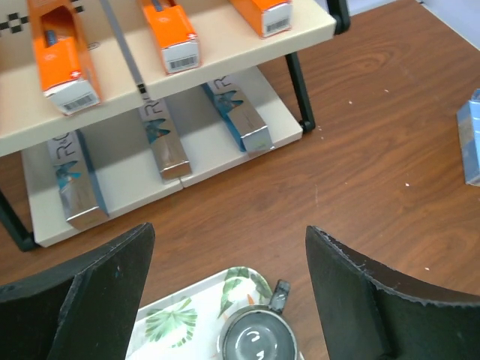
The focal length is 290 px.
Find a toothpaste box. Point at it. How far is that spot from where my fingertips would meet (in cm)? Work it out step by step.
Where the fingertips would meet: pixel (228, 230), depth ≈ 14.8 cm
Toothpaste box: pixel (247, 127), depth ≈ 46.9 cm
Forward = object depth - fingertip depth = 46.9 - 14.8 = 32.1 cm
Right of the fingertips ≈ 1.3 cm
Down from the fingertips ≈ -11.3 cm
Straight-line distance = sqrt(forward^2 + right^2 + down^2) = sqrt(32.1^2 + 1.3^2 + (-11.3)^2) = 34.1 cm
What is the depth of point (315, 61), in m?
0.629
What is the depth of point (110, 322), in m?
0.099
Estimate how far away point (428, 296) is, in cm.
6.2
